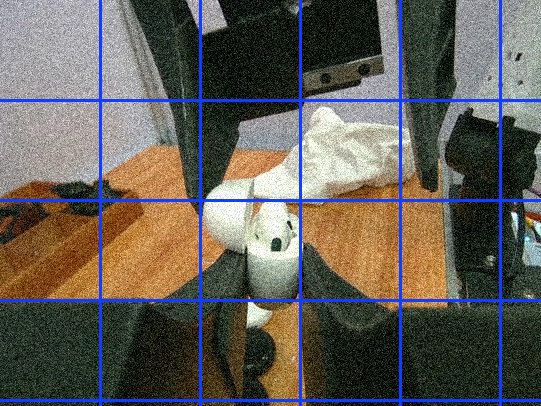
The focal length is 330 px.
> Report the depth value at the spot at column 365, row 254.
0.429 m
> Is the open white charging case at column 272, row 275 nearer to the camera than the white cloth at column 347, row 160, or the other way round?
the open white charging case
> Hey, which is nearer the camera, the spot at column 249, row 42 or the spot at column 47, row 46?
the spot at column 249, row 42
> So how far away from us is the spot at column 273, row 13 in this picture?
0.151 m
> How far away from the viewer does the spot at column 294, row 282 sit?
0.115 m
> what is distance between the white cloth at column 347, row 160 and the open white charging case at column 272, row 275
0.473 m
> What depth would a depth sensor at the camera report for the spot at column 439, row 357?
0.031 m
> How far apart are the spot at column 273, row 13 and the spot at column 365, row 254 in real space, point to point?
0.338 m
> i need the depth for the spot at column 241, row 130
0.875 m
